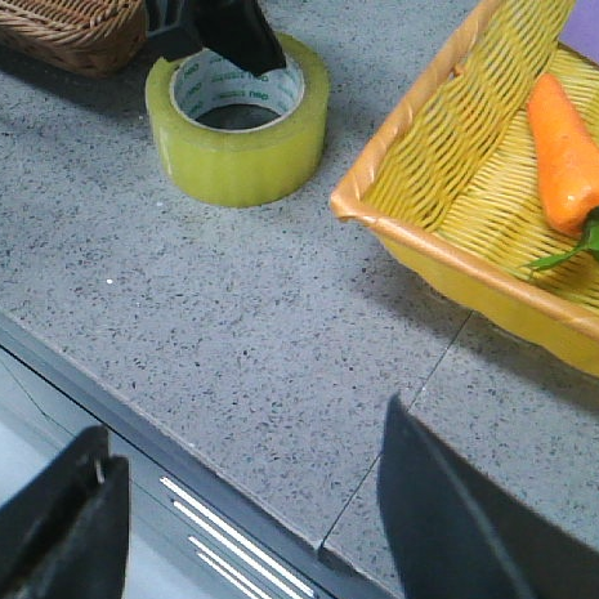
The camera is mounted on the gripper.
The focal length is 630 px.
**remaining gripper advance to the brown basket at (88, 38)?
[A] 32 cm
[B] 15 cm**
[A]

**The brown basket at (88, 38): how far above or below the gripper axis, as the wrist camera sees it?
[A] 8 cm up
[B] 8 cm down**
[A]

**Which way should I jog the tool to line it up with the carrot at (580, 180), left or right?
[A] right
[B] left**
[A]

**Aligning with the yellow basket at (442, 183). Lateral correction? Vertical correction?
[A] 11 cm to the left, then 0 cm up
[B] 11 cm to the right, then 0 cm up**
[B]

